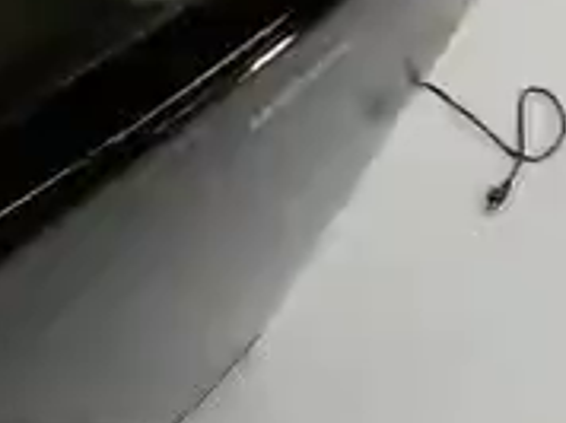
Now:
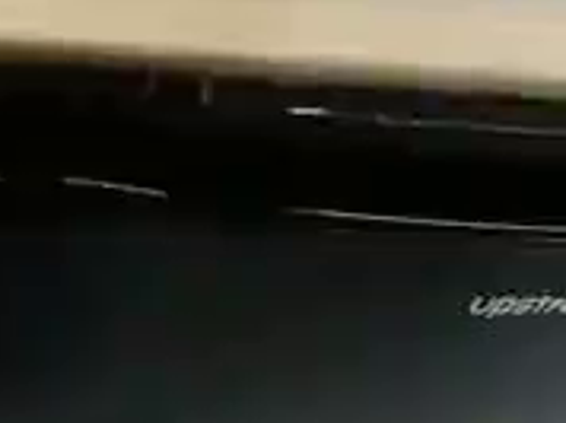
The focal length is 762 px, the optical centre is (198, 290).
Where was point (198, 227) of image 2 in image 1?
moved
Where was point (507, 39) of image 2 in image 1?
out of view
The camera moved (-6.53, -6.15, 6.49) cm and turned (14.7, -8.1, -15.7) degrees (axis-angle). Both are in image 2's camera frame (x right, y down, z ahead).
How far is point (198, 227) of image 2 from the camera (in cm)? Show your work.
Same point in image 1: it moved, so can't triangulate
Depth by eye ≈ 22.3 cm
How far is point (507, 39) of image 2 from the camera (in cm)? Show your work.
Same point in image 1: out of view, so can't triangulate
Depth by eye ≈ 24.4 cm
